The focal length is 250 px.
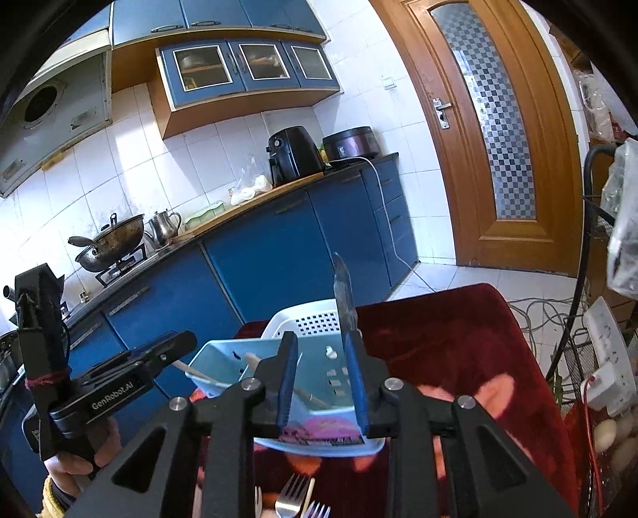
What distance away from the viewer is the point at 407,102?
1.077 meters

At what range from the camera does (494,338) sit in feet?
0.909

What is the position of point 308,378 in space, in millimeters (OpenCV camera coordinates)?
(-12, 108, 244)

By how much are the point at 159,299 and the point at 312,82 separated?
4.525 ft

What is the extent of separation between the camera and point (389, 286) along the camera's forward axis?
1403mm

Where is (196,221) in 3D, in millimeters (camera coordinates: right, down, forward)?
(-579, -260, 1022)

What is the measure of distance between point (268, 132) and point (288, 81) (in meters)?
0.371

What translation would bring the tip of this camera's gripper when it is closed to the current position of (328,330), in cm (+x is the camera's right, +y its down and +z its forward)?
(1.3, 5.2, 26.3)

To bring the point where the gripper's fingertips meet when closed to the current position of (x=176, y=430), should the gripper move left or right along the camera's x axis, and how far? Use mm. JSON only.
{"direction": "left", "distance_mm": 46}

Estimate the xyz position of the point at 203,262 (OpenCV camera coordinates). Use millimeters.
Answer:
(-359, -43, 693)

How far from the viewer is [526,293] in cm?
95.6

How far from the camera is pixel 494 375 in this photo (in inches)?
9.02

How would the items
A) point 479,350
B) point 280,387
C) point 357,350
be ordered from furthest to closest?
point 479,350, point 357,350, point 280,387

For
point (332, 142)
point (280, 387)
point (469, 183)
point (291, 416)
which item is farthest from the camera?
point (332, 142)

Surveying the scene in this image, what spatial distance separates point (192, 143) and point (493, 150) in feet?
5.160

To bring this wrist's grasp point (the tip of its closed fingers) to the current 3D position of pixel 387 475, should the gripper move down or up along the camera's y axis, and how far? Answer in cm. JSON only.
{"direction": "down", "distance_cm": 16.6}

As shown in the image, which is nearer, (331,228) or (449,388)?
(449,388)

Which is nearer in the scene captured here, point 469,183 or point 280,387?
point 280,387

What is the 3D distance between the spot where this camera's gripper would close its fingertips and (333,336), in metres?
0.089

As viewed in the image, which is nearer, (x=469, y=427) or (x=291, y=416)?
(x=469, y=427)

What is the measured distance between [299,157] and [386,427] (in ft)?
3.963

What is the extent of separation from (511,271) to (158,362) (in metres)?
1.631

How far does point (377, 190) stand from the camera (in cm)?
124.0

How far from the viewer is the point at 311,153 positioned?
1.125 metres

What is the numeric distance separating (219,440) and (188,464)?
1.7 cm

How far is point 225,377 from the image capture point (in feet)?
0.909

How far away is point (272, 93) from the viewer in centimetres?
99.9
